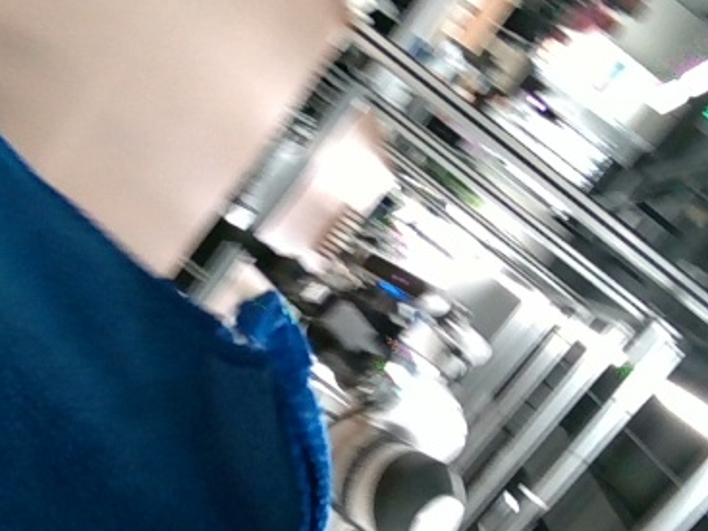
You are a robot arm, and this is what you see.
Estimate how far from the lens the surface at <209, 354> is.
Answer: 181 millimetres
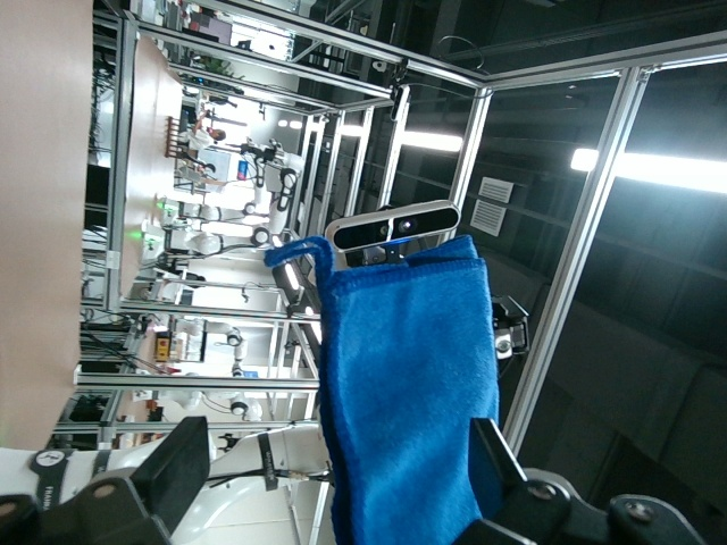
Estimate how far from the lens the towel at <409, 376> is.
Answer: 196 millimetres
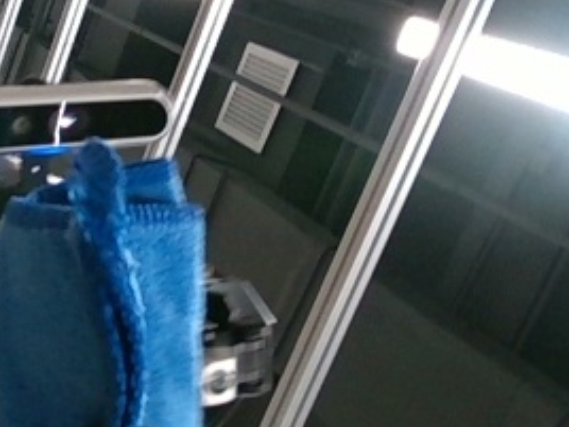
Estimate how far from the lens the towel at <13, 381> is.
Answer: 160 millimetres
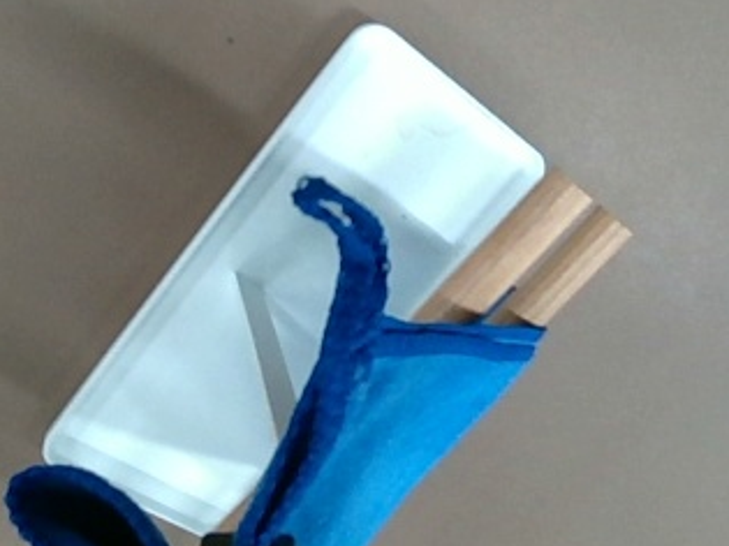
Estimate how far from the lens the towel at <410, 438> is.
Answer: 217 millimetres
